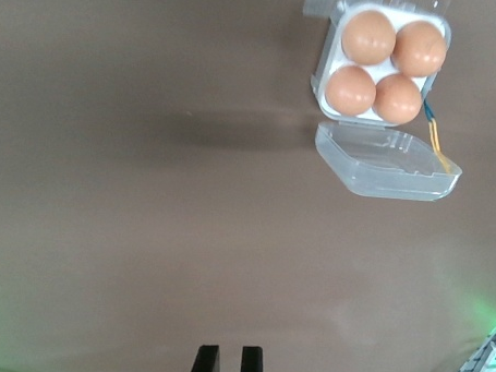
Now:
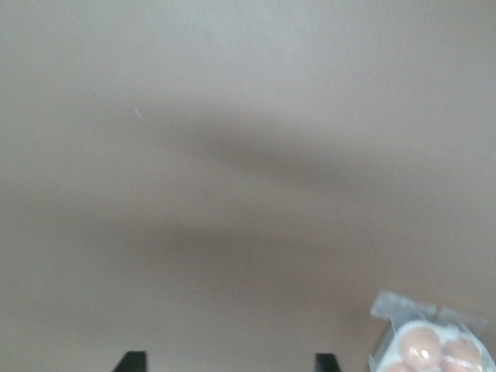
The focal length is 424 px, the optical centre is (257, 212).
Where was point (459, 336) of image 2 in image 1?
[416, 19]
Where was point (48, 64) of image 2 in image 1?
out of view
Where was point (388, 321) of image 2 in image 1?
[327, 19]
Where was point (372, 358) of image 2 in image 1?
[314, 76]
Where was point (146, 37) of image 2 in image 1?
out of view
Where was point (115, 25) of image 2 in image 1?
out of view
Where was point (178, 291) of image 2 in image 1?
[41, 22]
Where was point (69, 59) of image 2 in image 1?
out of view
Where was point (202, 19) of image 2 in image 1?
out of view
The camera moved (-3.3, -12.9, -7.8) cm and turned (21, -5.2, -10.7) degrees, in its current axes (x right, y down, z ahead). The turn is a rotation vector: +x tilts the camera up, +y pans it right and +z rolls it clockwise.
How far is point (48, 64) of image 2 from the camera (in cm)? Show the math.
In image 1: out of view, so can't triangulate
Depth by eye ≈ 37.5 cm
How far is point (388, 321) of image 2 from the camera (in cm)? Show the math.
In image 1: (327, 19)
Lens distortion: small
Corrected for the turn = (327, 19) rotated by (-21, 5.2, 10.7) degrees = (378, 202)
Disparity in y = 202 - 321 = -119 px
Pixels from centre = 202 - 212 = -10 px
Depth = (focal length · move down - pixels from centre · move ahead) / disparity = (424 · (-12.9) - (-10) · (-7.8)) / (-119) = (-5469.6 - 78) / (-119) = -5547.6 / (-119) = 46.6 cm
